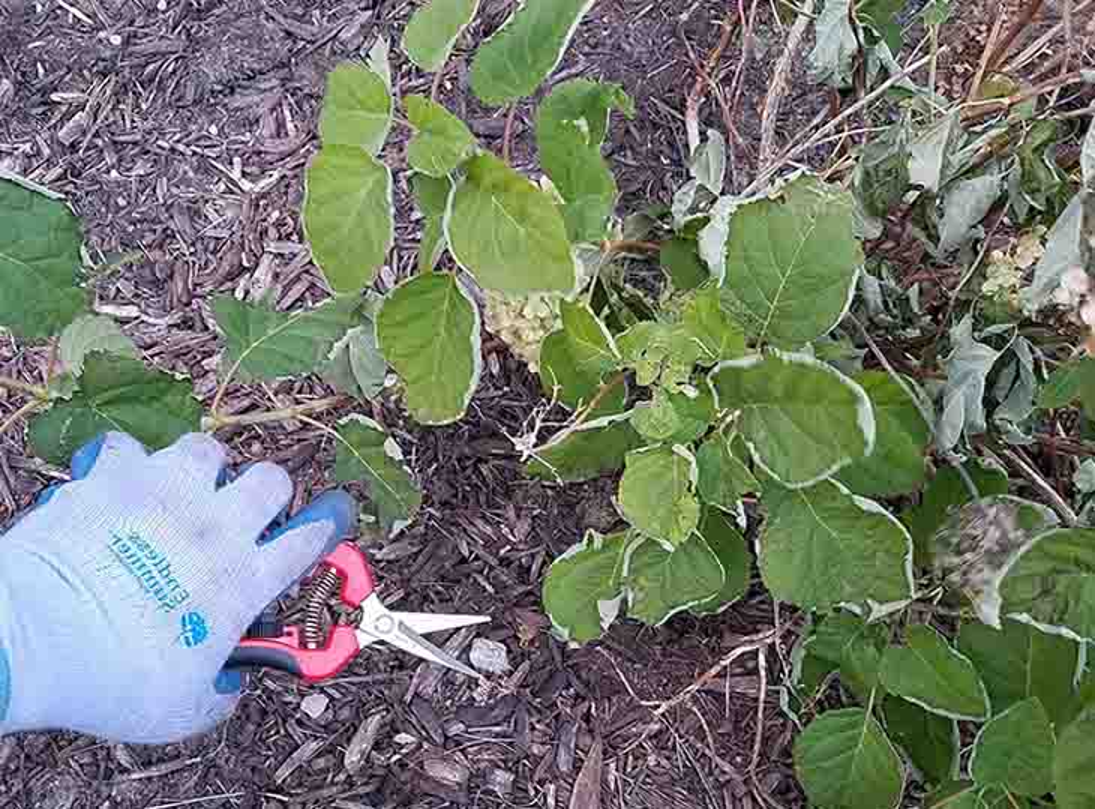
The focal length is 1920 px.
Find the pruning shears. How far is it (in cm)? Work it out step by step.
Position in the image: (345, 638)
Edges: (240, 641), (486, 617)
Size in pixels = √((486 − 240)² + (641 − 617)²) = 247 px
Real size ≈ 11.8 cm
Distance = focal length × real size ÷ size in pixels = 1920 × 11.8 ÷ 247 = 91.7 cm
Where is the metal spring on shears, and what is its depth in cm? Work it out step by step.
Position in the image: (318, 607)
Edges: (308, 647), (329, 568)
Size in pixels = √((329 − 308)² + (647 − 568)²) = 82 px
Real size ≈ 3.9 cm
Distance = focal length × real size ÷ size in pixels = 1920 × 3.9 ÷ 82 = 91.3 cm
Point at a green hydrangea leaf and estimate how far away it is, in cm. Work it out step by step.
Position in the image: (117, 409)
Edges: (30, 427), (192, 392)
Size in pixels = √((192 − 30)² + (427 − 392)²) = 166 px
Real size ≈ 7.3 cm
Distance = focal length × real size ÷ size in pixels = 1920 × 7.3 ÷ 166 = 84.4 cm
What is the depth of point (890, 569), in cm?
76.6
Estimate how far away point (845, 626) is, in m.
0.861
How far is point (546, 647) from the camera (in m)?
0.999
